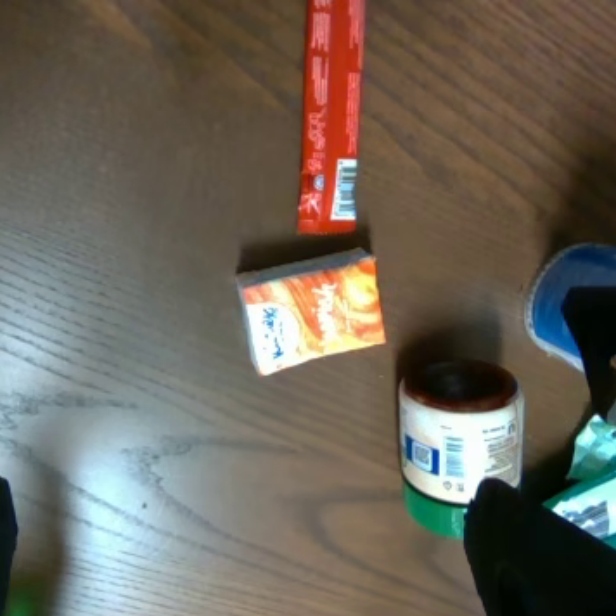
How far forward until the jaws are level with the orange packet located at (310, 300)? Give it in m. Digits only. 0.195
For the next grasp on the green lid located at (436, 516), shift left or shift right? right
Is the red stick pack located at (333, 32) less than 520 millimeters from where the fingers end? yes
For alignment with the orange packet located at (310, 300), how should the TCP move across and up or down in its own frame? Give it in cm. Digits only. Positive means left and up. [-3.9, -5.1]
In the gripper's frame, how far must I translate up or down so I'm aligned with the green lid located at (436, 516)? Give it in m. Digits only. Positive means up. -0.174
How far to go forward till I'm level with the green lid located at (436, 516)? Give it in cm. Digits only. 16.6
